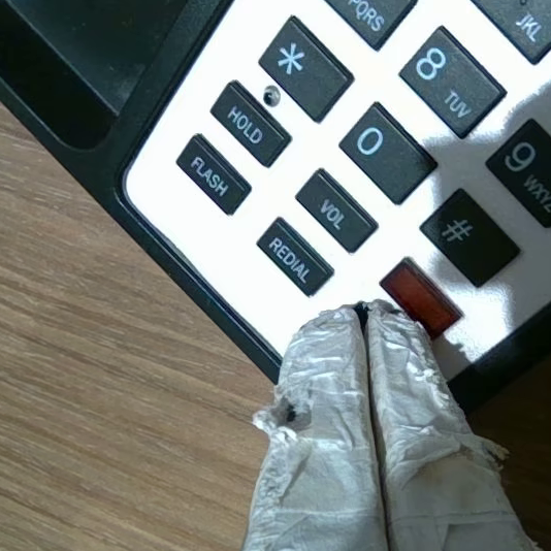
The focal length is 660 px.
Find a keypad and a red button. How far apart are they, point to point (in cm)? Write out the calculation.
Keypad: at (459, 91), depth ≈ 10.1 cm
Red button: at (409, 287), depth ≈ 11.6 cm
Gap across the image ≈ 2.9 cm
Depth gap = 11.6 - 10.1 = 1.5 cm
Straight-line distance = sqrt(gap across the image^2 + depth gap^2) = sqrt(2.9^2 + 1.5^2) = 3.3 cm
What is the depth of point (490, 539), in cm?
8.1
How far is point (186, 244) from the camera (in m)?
0.129
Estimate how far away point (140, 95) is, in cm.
12.2
